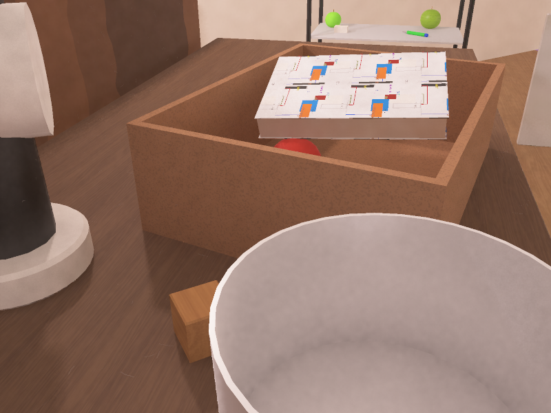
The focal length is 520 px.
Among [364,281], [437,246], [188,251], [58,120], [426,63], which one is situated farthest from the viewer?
[58,120]

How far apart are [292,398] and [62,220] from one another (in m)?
0.290

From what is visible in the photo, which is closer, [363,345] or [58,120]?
[363,345]

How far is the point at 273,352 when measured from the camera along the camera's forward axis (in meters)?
0.371

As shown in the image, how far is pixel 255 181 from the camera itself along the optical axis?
45.7cm

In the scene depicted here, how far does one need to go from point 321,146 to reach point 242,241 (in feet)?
0.972

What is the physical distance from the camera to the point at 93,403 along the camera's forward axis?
0.358 metres

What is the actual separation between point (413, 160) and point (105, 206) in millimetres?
401

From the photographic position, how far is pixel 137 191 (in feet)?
1.749

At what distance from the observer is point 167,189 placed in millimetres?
512

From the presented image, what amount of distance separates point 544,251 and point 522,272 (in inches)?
9.16

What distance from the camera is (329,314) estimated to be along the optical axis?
38.7 cm

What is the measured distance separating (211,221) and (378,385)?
223 millimetres

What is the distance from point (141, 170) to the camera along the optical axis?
51.7 centimetres

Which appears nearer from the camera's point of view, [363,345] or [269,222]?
[363,345]

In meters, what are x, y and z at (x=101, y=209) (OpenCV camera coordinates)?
(-0.199, 0.004, 0.596)

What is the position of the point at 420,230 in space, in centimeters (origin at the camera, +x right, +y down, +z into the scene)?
(9.8, 1.7, 35.2)

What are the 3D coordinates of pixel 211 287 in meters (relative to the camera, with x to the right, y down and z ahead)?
(-0.050, 0.063, 0.406)

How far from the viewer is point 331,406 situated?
350 mm

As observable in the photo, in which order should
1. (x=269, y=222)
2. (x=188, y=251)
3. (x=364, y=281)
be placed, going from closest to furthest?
(x=364, y=281)
(x=269, y=222)
(x=188, y=251)

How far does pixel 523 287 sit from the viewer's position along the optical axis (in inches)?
12.48

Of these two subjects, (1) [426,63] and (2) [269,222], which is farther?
(1) [426,63]
